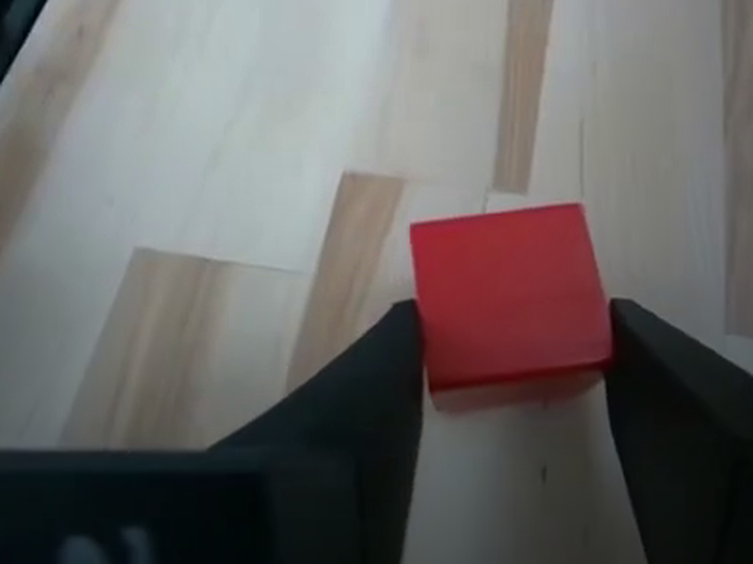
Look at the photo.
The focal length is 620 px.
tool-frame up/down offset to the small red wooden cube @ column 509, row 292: up: 0.011 m
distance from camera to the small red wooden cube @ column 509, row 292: 0.098 m
